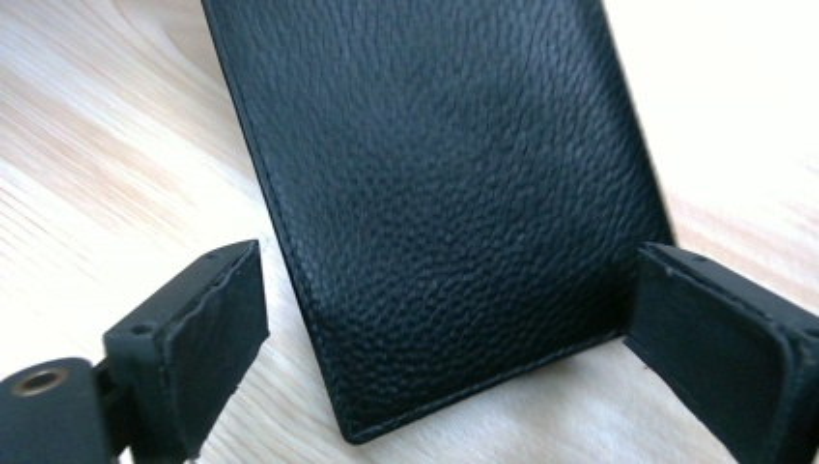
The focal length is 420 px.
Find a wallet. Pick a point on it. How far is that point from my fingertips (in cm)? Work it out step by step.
Where the fingertips would meet: at (442, 256), depth ≈ 11.2 cm
Wallet: at (435, 113), depth ≈ 9.8 cm
Ahead = object depth - fingertip depth = 9.8 - 11.2 = -1.4 cm
Right of the fingertips ≈ -0.3 cm
Down from the fingertips ≈ -3.4 cm
Distance = sqrt(ahead^2 + right^2 + down^2) = sqrt((-1.4)^2 + (-0.3)^2 + (-3.4)^2) = 3.7 cm
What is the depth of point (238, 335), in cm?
7.1
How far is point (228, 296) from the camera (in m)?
0.068
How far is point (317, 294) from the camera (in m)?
0.089
